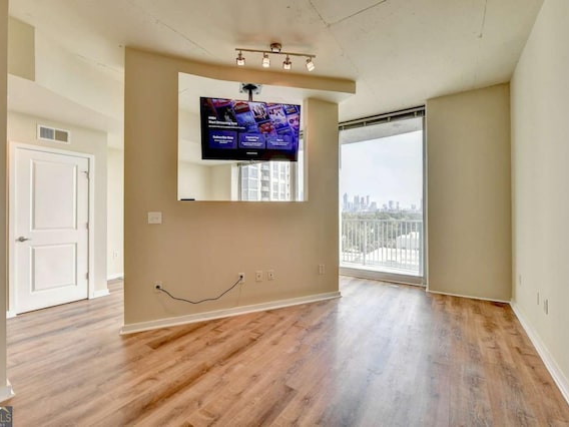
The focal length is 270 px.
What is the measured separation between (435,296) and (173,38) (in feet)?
14.7

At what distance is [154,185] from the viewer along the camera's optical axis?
277 cm

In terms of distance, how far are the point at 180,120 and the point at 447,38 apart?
12.1 feet

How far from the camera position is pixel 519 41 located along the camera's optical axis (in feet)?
9.05

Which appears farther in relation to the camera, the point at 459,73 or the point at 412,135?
the point at 412,135

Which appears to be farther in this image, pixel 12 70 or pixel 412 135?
pixel 412 135

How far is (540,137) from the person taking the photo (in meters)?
2.46

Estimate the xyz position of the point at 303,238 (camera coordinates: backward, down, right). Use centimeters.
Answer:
(-368, 33, 24)

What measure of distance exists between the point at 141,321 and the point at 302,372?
1.73m

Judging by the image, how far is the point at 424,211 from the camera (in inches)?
170

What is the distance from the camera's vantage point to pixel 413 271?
4693 millimetres

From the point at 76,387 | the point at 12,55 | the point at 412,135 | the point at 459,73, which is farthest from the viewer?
the point at 412,135

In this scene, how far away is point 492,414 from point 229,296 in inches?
94.9

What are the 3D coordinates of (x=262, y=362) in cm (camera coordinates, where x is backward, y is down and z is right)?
(-216, 118, -18)

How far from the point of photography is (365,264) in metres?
5.19

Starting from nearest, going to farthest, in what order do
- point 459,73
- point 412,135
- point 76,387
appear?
point 76,387 < point 459,73 < point 412,135

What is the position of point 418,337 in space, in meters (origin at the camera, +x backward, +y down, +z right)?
(-2.67, 1.18, 1.26)

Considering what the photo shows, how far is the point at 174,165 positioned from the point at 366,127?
11.2 ft

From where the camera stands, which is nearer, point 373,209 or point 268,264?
point 268,264

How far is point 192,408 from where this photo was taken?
162cm

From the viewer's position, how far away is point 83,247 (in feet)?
12.3

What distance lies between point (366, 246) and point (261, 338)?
124 inches

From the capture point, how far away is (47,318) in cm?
300
